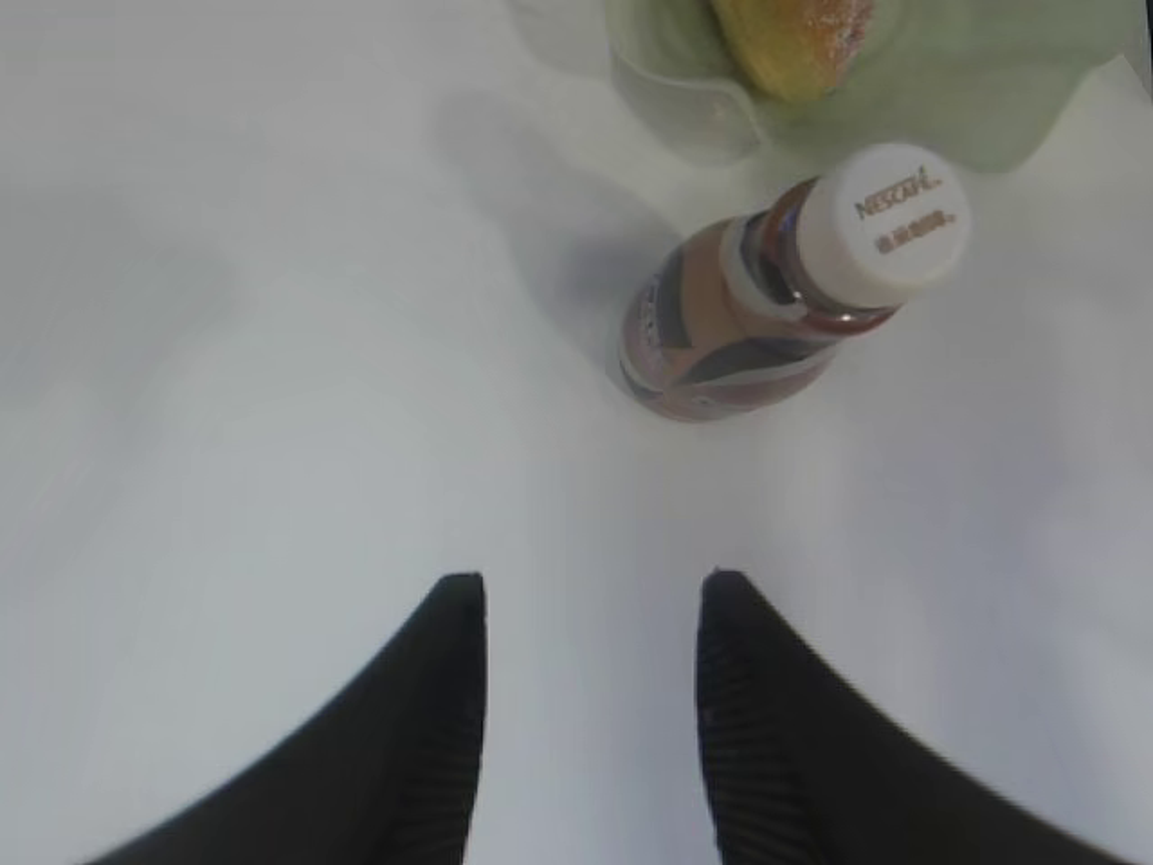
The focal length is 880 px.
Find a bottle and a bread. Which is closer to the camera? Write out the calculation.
Bottle: pixel (746, 314), depth ≈ 22.8 cm
Bread: pixel (795, 45), depth ≈ 31.2 cm
Compare the depths: 22.8 < 31.2
Closer to the camera: bottle
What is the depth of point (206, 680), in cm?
30.5
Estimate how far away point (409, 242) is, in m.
0.33
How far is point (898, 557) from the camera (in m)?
0.35
